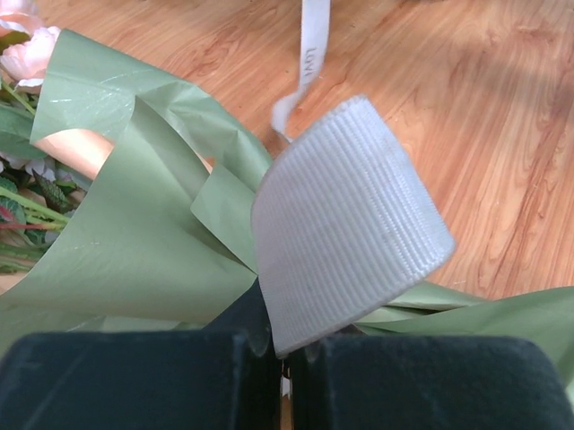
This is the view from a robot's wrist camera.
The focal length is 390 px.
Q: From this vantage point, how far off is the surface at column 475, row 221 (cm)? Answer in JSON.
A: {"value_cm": 28.2}
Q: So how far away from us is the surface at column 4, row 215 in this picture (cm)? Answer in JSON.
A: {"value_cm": 21.5}
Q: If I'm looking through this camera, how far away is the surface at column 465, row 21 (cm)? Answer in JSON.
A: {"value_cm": 42.0}
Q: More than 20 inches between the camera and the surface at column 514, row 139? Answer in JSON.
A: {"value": false}
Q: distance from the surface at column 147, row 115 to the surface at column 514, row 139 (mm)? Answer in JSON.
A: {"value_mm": 300}
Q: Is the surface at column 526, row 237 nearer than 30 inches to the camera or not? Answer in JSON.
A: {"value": true}
